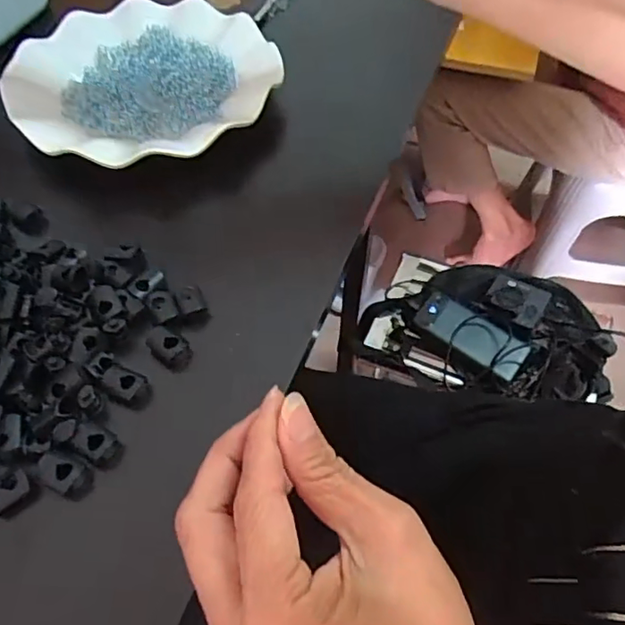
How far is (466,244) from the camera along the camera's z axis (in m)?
1.28

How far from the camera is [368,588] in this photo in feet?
0.60

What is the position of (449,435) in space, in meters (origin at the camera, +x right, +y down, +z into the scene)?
(0.118, 0.106, 0.489)

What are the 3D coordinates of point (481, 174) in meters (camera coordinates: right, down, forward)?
(0.309, -0.252, 1.041)

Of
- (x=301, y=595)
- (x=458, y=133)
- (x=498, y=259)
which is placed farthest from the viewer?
(x=498, y=259)

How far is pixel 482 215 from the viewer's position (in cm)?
111.0

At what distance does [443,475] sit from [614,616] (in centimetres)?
24.4

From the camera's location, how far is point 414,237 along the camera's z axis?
1315 millimetres

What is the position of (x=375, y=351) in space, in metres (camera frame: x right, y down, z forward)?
(0.088, 0.055, 0.787)

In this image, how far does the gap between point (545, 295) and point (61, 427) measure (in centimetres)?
68.4

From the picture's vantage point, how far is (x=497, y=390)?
744mm

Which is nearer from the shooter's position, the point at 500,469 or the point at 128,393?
the point at 128,393

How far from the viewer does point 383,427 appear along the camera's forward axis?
49.5 centimetres

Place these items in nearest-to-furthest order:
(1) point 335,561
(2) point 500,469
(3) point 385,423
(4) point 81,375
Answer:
(1) point 335,561 → (4) point 81,375 → (2) point 500,469 → (3) point 385,423

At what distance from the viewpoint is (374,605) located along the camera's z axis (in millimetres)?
179

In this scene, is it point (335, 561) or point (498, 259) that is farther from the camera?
point (498, 259)

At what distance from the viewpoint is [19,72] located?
1.275 feet

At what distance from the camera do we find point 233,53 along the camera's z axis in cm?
41.0

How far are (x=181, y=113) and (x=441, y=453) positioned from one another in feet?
1.09

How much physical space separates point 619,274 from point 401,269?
513 mm

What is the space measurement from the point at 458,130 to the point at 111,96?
0.71m

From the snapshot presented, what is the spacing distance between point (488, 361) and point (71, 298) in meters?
0.58

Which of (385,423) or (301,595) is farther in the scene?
(385,423)
